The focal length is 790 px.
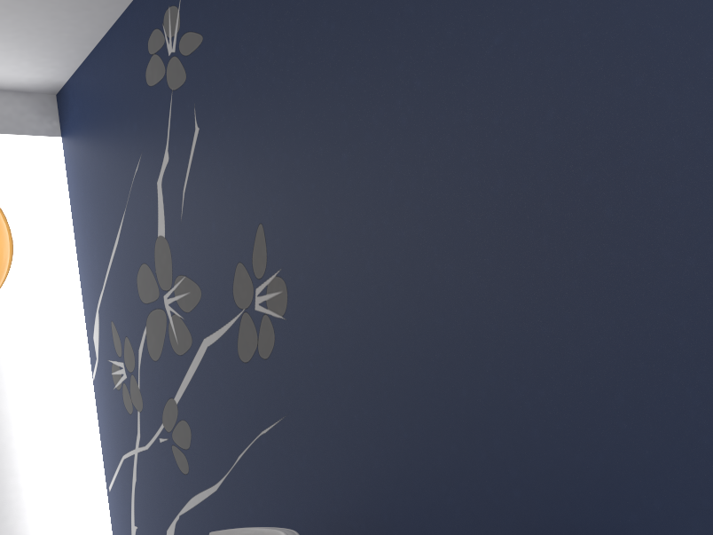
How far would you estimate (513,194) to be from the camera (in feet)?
7.56

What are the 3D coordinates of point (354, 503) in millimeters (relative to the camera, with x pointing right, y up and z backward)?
(-8, -905, -3001)

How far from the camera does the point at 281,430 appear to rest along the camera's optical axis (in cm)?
339

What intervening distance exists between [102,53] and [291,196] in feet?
7.23

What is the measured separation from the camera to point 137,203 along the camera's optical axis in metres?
4.48

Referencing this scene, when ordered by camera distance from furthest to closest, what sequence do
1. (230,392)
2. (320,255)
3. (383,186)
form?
1. (230,392)
2. (320,255)
3. (383,186)

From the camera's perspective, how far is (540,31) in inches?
86.6

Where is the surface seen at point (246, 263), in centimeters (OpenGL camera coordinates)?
(-50, 2, -356)

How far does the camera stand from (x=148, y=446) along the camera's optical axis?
14.9ft

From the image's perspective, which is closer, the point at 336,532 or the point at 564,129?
the point at 564,129

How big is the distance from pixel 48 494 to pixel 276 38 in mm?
3526

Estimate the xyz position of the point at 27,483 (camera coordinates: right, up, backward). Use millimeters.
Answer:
(-2120, -1393, -5138)

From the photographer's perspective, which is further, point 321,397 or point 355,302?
point 321,397

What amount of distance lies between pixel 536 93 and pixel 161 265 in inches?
103

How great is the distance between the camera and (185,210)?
401cm

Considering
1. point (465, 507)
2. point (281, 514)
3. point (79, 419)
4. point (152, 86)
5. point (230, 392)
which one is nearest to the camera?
point (465, 507)

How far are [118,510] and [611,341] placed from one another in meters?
3.88

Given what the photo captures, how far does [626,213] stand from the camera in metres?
2.01

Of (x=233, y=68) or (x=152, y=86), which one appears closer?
(x=233, y=68)

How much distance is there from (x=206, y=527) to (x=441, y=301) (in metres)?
2.16

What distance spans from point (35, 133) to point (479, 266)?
3947mm

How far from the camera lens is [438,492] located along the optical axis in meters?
2.62

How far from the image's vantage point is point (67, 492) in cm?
527
